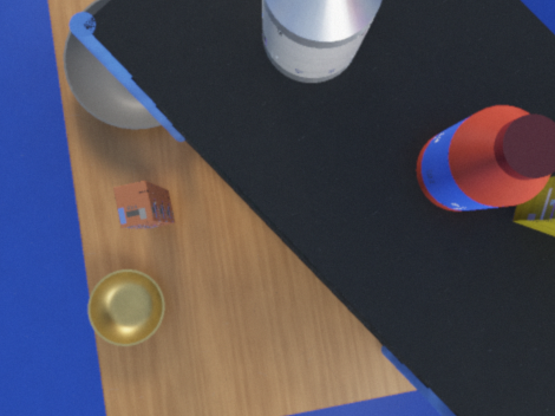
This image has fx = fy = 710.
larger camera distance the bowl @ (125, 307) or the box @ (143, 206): The bowl.
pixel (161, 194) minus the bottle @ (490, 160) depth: 56.2 cm.
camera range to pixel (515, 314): 45.4 cm.
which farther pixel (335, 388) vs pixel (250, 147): Pixel (335, 388).
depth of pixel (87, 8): 95.2 cm.
